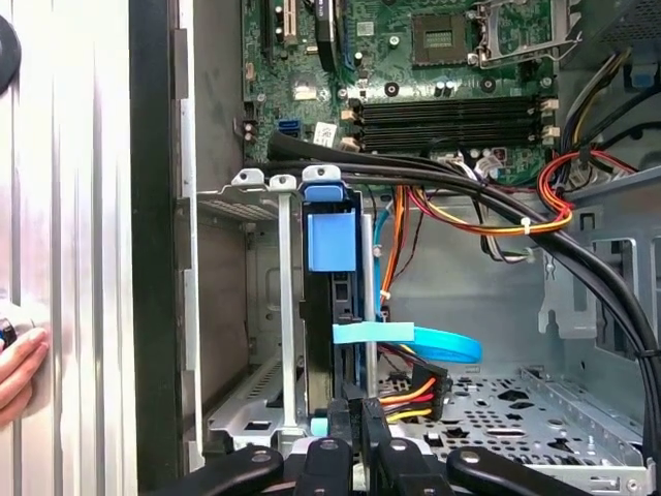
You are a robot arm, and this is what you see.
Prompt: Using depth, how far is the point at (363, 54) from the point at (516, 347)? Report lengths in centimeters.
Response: 27

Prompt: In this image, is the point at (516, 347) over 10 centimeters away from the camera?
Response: yes

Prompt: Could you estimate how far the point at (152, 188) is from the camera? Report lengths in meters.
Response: 0.18

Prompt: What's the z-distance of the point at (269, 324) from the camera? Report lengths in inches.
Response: 14

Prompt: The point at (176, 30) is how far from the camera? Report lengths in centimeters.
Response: 18

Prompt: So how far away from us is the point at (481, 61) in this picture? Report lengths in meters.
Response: 0.31

